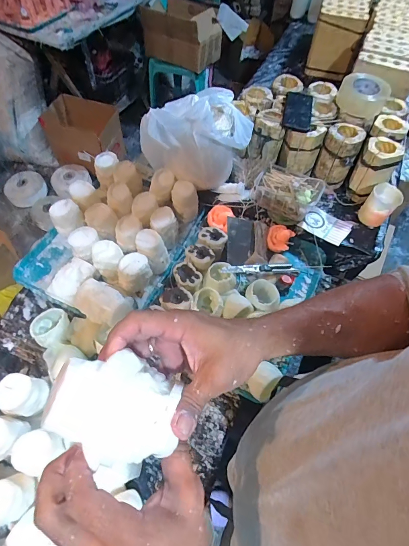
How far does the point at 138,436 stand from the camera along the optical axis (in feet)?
0.817

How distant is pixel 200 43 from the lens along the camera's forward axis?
1.617 metres

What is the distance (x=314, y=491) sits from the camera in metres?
0.236

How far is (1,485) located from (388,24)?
5.345 feet

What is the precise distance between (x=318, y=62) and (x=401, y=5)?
0.327m

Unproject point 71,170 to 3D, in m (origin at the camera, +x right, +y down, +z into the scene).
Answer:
(-0.759, -0.585, 1.787)

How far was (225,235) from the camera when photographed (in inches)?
30.99

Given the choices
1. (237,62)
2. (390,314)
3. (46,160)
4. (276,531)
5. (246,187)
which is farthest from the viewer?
(237,62)

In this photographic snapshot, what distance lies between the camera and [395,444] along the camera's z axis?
0.647 feet

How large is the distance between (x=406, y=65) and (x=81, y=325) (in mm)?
1155

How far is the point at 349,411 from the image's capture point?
25.2cm

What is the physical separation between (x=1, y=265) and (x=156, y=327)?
1034 millimetres

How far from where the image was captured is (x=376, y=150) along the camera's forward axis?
786 millimetres

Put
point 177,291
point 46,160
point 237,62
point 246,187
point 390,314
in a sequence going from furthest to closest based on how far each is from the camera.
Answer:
1. point 237,62
2. point 46,160
3. point 246,187
4. point 177,291
5. point 390,314

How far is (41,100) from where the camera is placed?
1.765 m

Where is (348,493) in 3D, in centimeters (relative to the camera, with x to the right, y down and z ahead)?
(9.7, 14.9, 21.3)

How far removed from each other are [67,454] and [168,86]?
7.828ft

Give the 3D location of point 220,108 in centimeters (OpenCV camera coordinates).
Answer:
(3.9, -40.3, 77.0)

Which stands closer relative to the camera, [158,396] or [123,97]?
[158,396]

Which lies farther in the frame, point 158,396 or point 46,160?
point 46,160

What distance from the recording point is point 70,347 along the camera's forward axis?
669 mm

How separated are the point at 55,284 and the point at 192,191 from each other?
0.402 m
